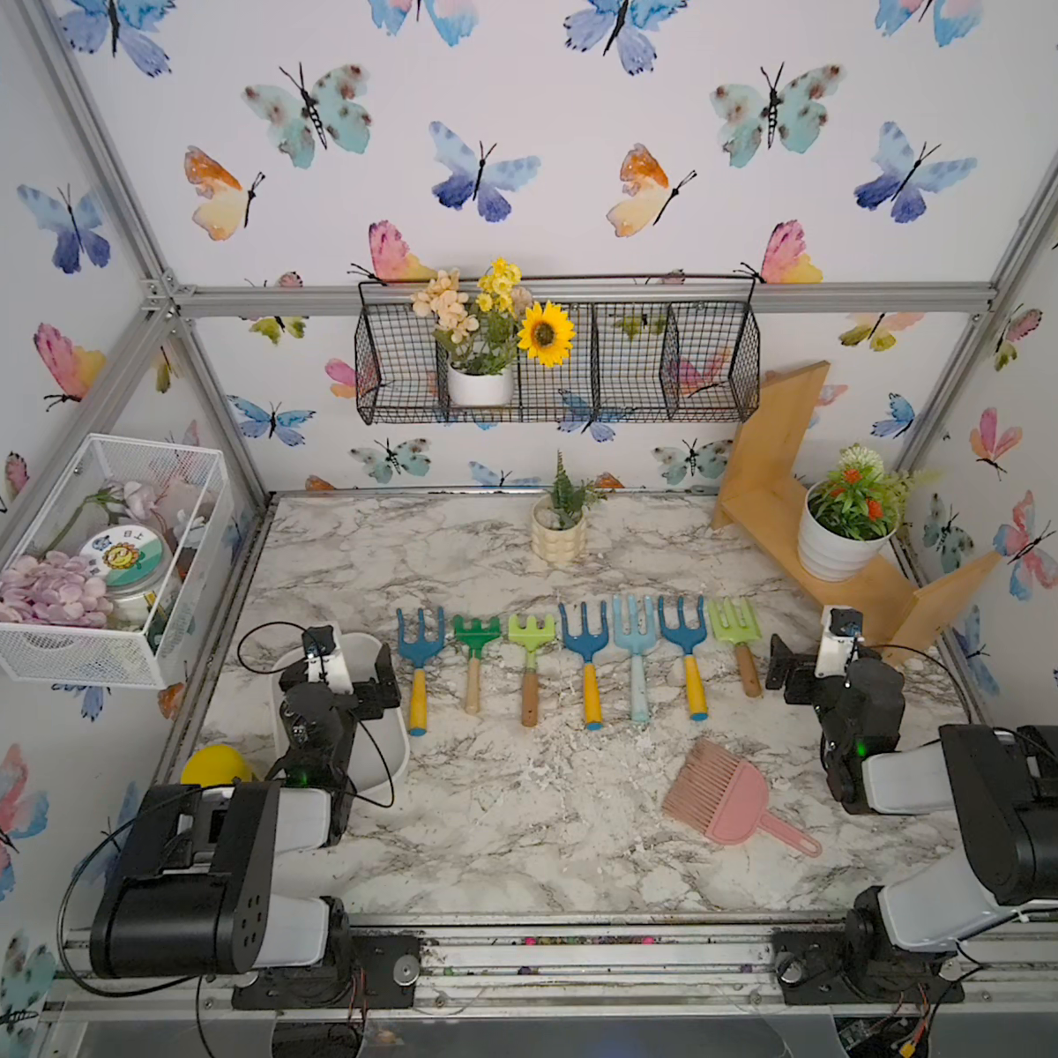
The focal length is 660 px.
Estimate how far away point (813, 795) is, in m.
0.883
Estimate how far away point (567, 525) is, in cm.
109.4
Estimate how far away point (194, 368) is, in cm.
101.9
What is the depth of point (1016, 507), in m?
0.943
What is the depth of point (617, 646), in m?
1.029
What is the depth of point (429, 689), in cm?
98.2
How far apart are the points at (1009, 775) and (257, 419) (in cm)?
113.1
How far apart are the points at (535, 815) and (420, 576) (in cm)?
43.9
